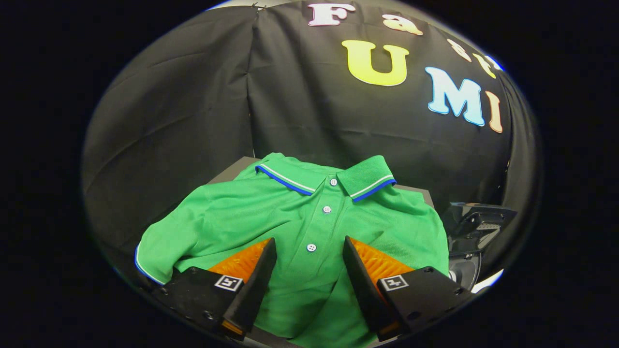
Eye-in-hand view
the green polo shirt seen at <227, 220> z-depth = 0.15 metres.
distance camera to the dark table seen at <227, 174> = 0.25 metres.
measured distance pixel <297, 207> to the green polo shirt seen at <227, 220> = 0.08 metres.
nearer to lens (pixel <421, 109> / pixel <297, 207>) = Pixel <297, 207>.
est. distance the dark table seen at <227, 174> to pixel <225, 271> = 0.22 metres.
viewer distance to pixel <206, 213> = 0.15 metres.
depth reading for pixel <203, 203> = 0.16 metres.
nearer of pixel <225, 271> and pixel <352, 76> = Pixel <225, 271>.
